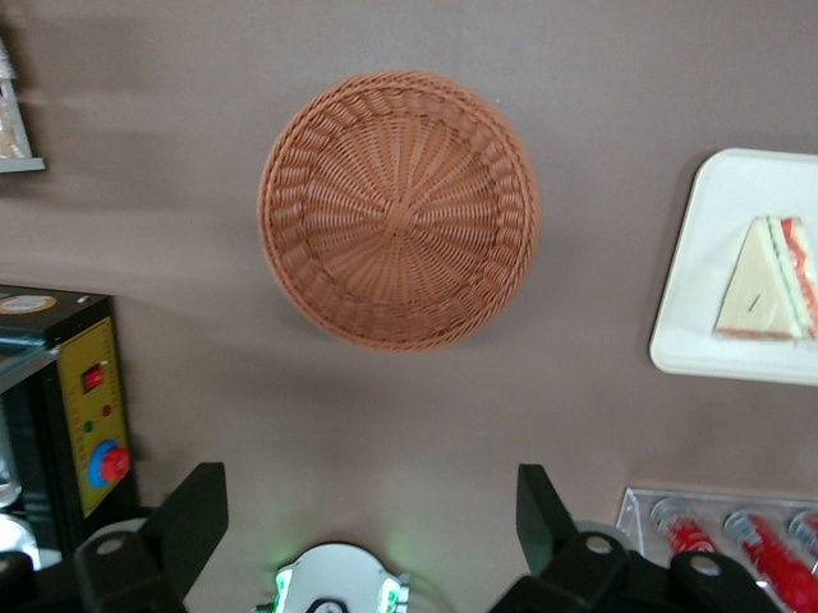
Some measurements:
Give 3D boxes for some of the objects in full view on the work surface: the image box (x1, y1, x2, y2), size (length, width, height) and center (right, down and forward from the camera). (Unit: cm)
- round wicker basket: [258, 72, 539, 351]; [28.3, 28.0, 5.7]; [-1.0, -9.5, 54.3] cm

